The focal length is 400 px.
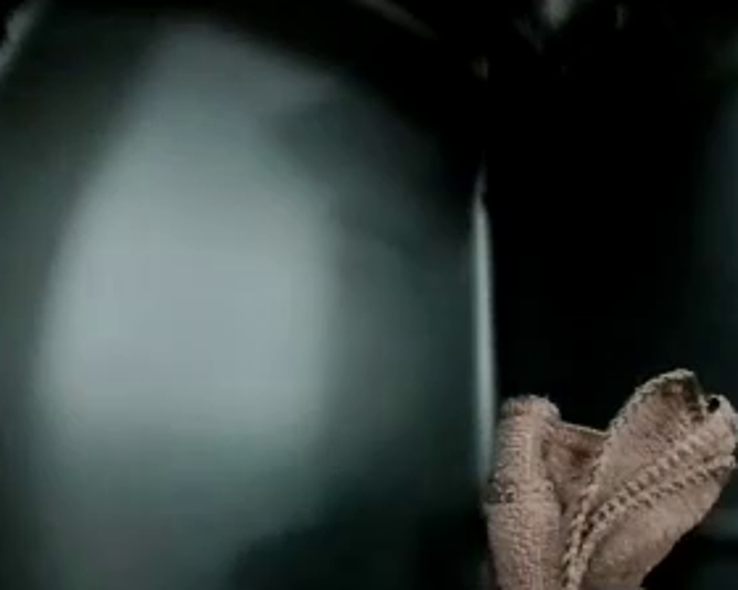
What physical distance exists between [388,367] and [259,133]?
139 millimetres

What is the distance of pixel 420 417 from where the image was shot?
0.209m

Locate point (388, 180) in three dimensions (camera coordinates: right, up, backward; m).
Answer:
(0.009, 0.067, -0.244)

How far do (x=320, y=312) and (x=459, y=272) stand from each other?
0.290ft

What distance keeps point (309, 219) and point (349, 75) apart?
0.333 feet

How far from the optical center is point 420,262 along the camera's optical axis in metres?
0.238

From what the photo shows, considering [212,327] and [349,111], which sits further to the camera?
[349,111]

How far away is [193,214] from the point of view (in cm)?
19.9

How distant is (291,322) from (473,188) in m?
0.147

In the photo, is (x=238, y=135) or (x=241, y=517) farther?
(x=238, y=135)

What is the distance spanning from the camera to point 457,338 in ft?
0.759

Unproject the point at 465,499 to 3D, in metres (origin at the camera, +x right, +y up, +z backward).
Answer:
(0.047, -0.113, -0.200)

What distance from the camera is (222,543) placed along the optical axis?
0.160 meters

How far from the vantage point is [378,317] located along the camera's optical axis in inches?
8.65

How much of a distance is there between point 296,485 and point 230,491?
0.029 m

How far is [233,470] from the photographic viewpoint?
172 mm

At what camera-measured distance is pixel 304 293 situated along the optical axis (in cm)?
20.9

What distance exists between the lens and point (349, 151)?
239mm

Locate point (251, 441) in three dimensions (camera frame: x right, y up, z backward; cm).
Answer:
(-5.4, -6.1, -17.9)

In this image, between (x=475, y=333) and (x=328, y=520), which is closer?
(x=328, y=520)

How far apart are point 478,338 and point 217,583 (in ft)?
0.605
